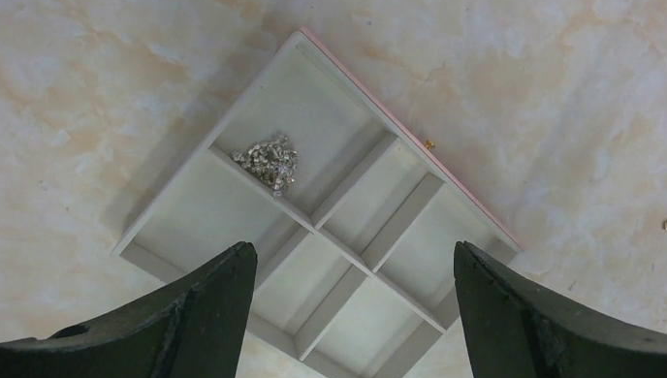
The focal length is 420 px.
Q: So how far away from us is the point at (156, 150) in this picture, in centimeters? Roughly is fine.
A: Around 25 centimeters.
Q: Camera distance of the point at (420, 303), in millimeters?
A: I'd say 324 millimeters.
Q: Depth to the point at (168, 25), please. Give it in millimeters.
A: Maybe 237 millimeters.
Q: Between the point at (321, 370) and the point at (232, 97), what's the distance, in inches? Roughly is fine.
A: They're about 8 inches apart.
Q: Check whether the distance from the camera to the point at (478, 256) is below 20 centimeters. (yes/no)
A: yes
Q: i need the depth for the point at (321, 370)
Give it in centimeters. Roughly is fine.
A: Estimated at 30 centimeters.
